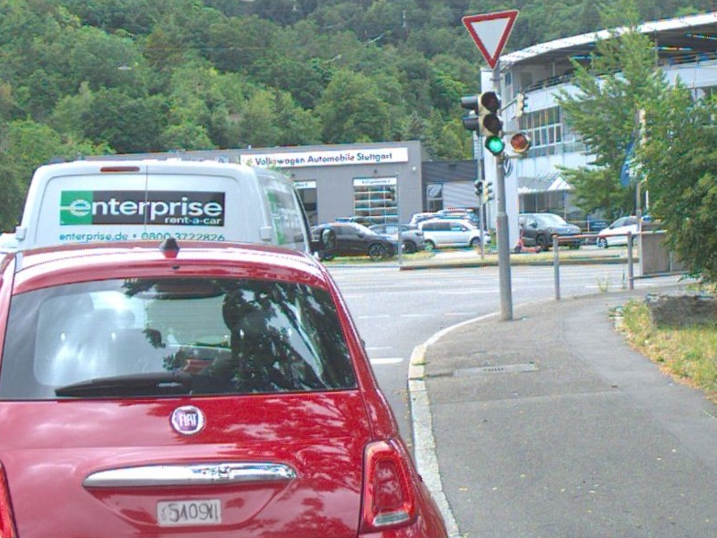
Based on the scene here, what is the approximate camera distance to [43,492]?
397 cm

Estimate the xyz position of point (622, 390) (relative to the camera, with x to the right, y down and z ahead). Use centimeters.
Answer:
(210, 92, 1146)

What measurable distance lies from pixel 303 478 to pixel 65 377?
0.75 meters

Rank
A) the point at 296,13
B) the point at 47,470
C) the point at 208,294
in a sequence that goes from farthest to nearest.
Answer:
the point at 296,13, the point at 208,294, the point at 47,470

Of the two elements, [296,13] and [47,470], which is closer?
[47,470]

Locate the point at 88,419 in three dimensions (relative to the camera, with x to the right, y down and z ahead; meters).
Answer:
(-0.76, 0.40, 4.11)

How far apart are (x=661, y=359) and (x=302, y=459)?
9.72 metres

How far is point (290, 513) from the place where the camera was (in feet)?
13.3

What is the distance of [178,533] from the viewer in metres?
3.90

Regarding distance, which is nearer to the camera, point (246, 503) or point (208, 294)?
point (246, 503)

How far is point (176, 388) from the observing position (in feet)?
20.0

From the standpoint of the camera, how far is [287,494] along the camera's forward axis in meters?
4.01

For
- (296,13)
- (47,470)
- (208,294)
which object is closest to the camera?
(47,470)

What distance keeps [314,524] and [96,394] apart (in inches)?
27.7

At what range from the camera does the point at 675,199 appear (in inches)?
722

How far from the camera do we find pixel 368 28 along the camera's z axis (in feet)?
121

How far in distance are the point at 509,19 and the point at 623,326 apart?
498cm

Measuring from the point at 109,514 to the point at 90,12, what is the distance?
32333mm

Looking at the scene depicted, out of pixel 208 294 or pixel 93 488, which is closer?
pixel 93 488

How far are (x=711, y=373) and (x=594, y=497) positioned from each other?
13.7 feet

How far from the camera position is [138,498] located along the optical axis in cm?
392

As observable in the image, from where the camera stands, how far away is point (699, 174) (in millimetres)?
18196

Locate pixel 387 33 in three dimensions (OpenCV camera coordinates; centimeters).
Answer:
(72, -553, 3552)
